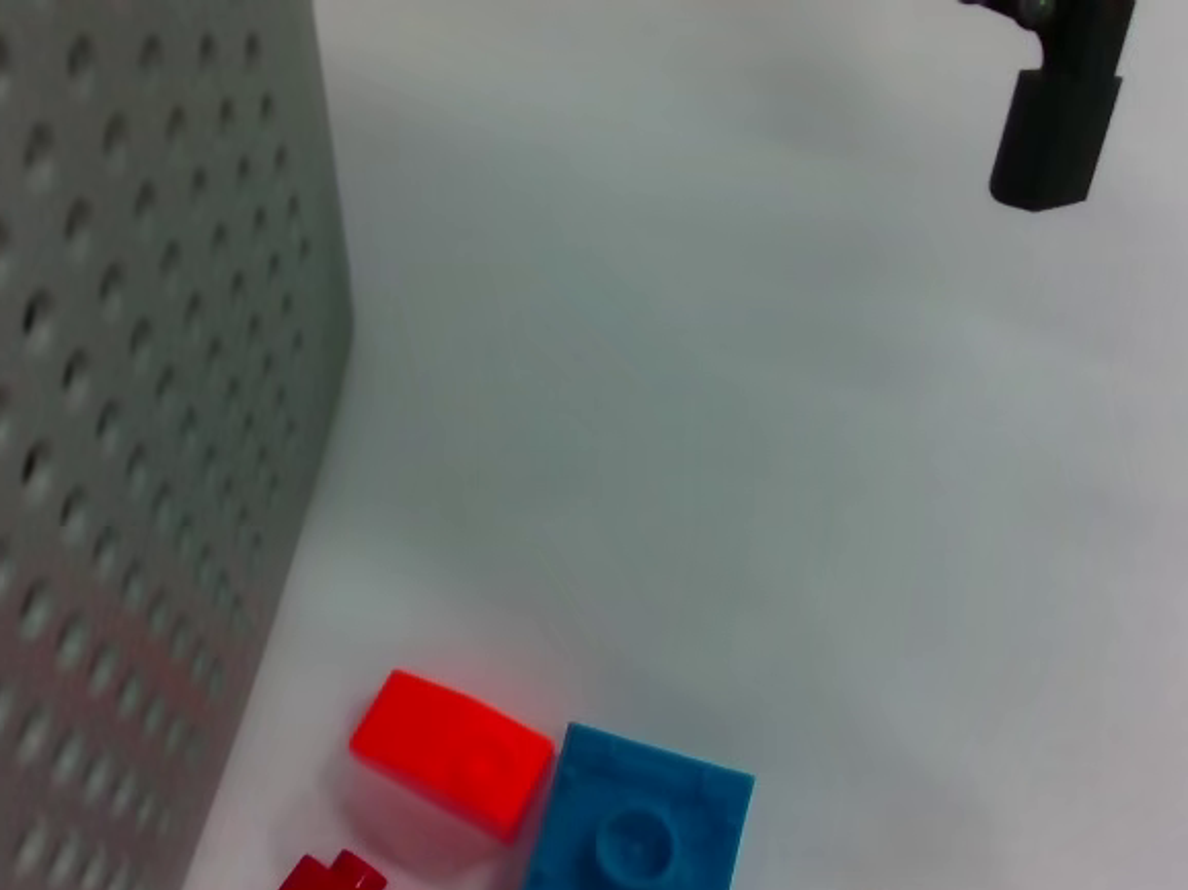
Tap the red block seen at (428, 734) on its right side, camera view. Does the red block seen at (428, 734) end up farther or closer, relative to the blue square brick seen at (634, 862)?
farther

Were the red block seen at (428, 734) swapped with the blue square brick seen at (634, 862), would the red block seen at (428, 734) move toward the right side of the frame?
yes

